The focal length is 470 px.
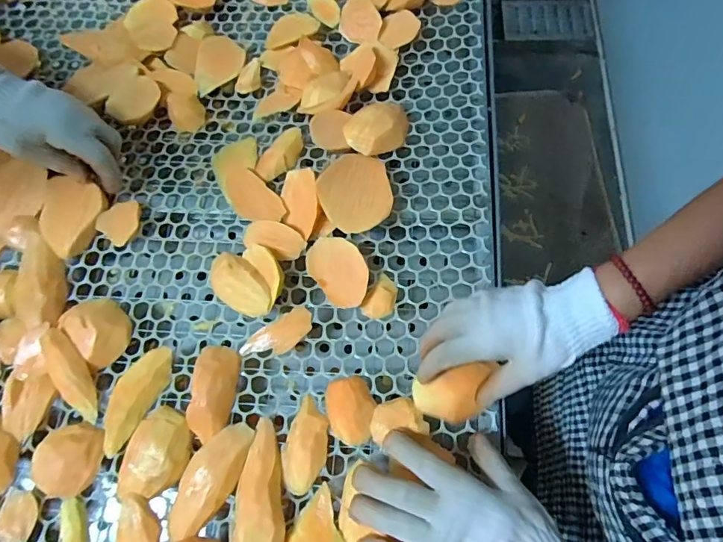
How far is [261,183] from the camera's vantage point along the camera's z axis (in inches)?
20.91

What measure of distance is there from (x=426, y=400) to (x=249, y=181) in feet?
0.996

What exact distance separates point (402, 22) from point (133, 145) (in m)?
0.375

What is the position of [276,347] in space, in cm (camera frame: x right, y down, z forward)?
(-8.3, 7.6, 47.2)

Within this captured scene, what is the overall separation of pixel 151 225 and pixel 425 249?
12.07 inches

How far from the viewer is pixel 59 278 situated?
0.518 m

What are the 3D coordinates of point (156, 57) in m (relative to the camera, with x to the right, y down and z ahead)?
(-0.261, -0.275, 0.617)

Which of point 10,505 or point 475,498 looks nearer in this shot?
point 475,498

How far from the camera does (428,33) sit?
61.4cm

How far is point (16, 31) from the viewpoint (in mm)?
682

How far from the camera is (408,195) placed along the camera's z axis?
0.522 meters

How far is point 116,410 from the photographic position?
0.457 metres

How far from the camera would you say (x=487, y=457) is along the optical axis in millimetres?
386

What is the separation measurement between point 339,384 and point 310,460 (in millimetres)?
71

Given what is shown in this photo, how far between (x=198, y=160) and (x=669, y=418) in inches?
20.80

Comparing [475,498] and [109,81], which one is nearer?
[475,498]

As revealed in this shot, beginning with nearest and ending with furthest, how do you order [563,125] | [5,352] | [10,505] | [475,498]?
[475,498]
[10,505]
[5,352]
[563,125]

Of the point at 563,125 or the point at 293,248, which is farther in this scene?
the point at 563,125

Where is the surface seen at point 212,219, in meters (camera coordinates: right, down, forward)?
(-0.167, -0.058, 0.539)

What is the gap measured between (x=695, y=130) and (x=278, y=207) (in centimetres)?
135.4

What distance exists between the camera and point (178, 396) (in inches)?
18.52

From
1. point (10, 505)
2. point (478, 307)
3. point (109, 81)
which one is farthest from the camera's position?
point (109, 81)

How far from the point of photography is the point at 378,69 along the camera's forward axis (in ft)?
1.945
